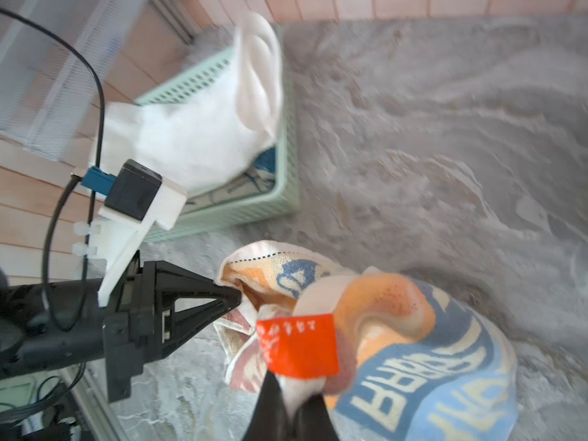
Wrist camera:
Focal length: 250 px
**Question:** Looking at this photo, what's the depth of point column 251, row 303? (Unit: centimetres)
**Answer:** Point column 251, row 303 appears at a camera distance of 24.6 cm.

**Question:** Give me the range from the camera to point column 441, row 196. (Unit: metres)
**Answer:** Along the camera's viewing axis, point column 441, row 196 is 0.276 m out.

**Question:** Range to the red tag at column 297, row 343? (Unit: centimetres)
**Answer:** In this image, the depth of the red tag at column 297, row 343 is roughly 6.9 cm.

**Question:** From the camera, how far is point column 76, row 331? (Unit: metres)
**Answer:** Point column 76, row 331 has a depth from the camera of 0.163 m.

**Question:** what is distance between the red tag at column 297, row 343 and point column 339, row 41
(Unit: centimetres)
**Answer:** Measured point to point, the red tag at column 297, row 343 and point column 339, row 41 are 45.0 cm apart.

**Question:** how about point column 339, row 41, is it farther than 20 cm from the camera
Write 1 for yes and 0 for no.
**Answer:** 1

